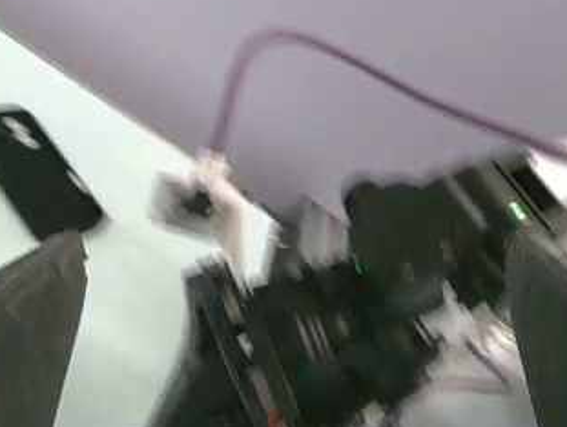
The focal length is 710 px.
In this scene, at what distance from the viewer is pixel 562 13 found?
0.766 m

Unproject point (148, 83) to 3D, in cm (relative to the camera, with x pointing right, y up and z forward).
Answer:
(-16.5, 16.0, 86.5)

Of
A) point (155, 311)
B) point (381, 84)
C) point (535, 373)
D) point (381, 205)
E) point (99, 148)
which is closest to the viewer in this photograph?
point (535, 373)

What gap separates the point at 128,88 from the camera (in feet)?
2.858

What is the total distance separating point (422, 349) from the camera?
408mm

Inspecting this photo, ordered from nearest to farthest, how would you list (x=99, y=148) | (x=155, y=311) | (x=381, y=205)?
1. (x=381, y=205)
2. (x=155, y=311)
3. (x=99, y=148)

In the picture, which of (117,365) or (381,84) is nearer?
(117,365)

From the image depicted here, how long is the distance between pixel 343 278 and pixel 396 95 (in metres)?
0.482

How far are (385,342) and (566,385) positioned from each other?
0.955ft

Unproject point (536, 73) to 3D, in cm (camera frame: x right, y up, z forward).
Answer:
(29.5, 16.2, 80.9)

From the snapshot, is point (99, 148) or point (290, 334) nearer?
point (290, 334)

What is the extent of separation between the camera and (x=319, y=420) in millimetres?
417

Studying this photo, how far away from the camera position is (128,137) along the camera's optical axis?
30.36 inches

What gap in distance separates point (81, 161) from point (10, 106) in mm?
84

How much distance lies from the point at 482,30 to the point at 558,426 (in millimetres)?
731

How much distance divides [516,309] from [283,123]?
0.751m

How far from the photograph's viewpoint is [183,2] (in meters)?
0.803

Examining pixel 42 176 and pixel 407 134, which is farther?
pixel 407 134

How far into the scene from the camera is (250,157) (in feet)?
2.992

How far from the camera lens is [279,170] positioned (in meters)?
0.919

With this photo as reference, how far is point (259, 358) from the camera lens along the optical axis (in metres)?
0.394

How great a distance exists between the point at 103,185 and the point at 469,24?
17.15 inches

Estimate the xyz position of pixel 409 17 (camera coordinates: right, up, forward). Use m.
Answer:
(0.142, 0.221, 0.785)
